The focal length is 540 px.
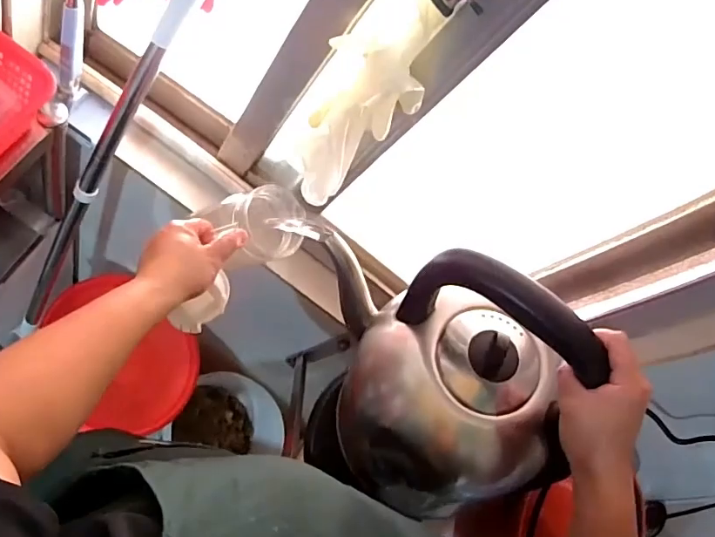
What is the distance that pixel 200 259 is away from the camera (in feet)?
1.521

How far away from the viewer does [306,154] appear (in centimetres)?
55.5

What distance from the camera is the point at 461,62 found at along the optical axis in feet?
1.354

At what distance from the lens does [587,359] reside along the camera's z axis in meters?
0.365

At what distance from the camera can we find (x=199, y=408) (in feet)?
3.863

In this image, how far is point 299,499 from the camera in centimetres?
25.0

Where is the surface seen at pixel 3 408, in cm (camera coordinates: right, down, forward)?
(-21.8, 8.9, 27.4)

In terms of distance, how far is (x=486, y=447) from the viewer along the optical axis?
490 millimetres

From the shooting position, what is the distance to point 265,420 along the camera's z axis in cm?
124.9

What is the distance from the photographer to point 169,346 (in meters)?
1.029

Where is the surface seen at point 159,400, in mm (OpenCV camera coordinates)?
(-376, 256, 960)

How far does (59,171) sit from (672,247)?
2.544ft

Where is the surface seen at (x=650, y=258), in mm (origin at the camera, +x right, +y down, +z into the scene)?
(302, -11, 489)
